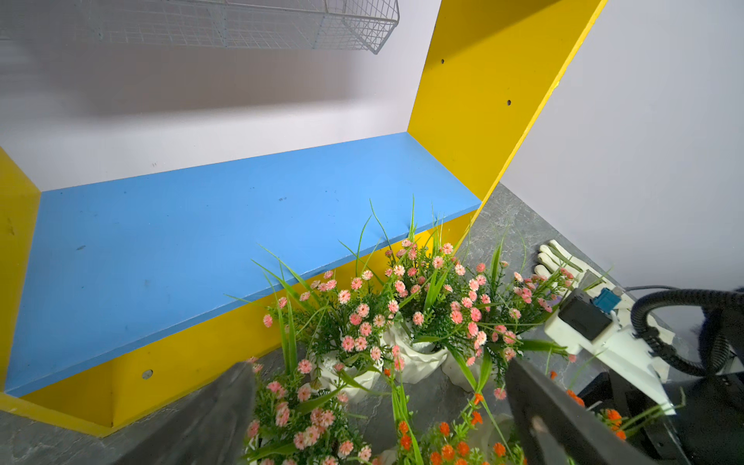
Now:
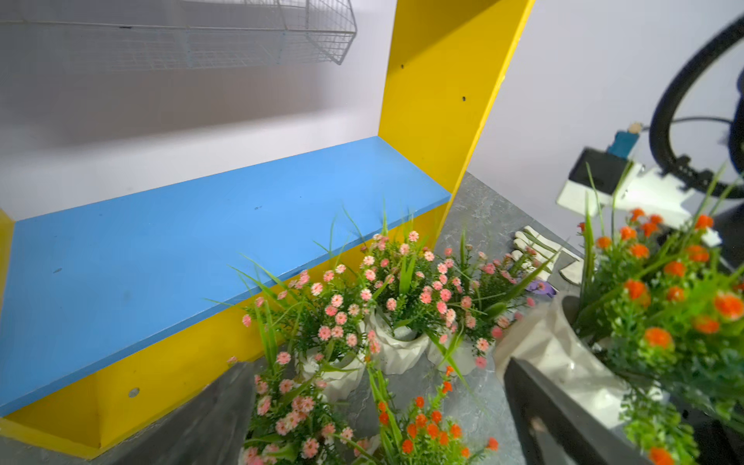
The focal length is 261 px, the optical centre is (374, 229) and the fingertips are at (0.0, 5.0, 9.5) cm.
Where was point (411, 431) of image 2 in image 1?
[435, 461]
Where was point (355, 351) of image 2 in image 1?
[375, 363]
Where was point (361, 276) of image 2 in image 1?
[387, 285]
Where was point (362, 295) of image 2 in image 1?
[389, 306]
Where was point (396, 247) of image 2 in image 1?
[426, 256]
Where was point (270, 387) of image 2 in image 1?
[287, 393]
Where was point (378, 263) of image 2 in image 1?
[406, 272]
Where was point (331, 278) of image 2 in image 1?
[359, 286]
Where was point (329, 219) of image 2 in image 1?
[354, 219]
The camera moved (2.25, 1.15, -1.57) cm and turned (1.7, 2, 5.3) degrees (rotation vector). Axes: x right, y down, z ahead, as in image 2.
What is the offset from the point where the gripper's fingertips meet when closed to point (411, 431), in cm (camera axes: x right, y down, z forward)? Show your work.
Same point in image 1: (435, 461)
Lens distortion: small
Without the rotation = (435, 461) rotated by (-1.7, -2, -5.3) degrees = (449, 467)
Disparity in x = 449 - 411 = 38 px
Pixels from centre = 449 - 374 = 75 px
Depth = (focal length · move right - pixels from centre · move ahead) / disparity = (261 · 2.25 - 75 · (-1.57)) / 38 = (587.25 - (-117.75)) / 38 = 705 / 38 = 18.6 cm
Right of the camera ≈ 2.7 cm
Down from the camera ≈ 13.6 cm
From the fingertips = (right, down, depth) - fingertips = (2.7, 13.6, 18.6) - (0.0, 5.0, 9.5) = (2.7, 8.6, 9.1) cm
Between the fingers? no
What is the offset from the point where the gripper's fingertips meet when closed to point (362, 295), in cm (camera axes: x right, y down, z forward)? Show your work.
Same point in image 1: (389, 306)
Lens distortion: small
Without the rotation = (389, 306) rotated by (-1.7, -2, -5.3) degrees = (387, 313)
Disparity in x = 387 - 362 = 25 px
Pixels from centre = 387 - 374 = 13 px
Depth = (focal length · move right - pixels from centre · move ahead) / disparity = (261 · 2.25 - 13 · (-1.57)) / 25 = (587.25 - (-20.41)) / 25 = 607.66 / 25 = 24.3 cm
Right of the camera ≈ -1.1 cm
Down from the camera ≈ 5.8 cm
From the fingertips = (right, down, depth) - fingertips = (-1.1, 5.8, 24.3) - (0.0, 5.0, 9.5) = (-1.1, 0.8, 14.8) cm
Between the fingers? no
